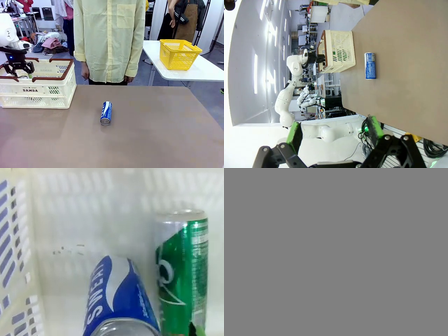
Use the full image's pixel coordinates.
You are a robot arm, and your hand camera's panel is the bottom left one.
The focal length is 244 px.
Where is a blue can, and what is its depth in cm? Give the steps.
Location: (118, 308)
Edges: (85, 318), (156, 318)
Apparent size = 156 − 85 = 71 px
True size ≈ 4.7 cm
Distance from the camera = focal length × true size / apparent size = 244 × 4.7 / 71 = 16.2 cm
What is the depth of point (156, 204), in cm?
24.2
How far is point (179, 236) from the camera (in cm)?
19.7
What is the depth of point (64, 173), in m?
0.227
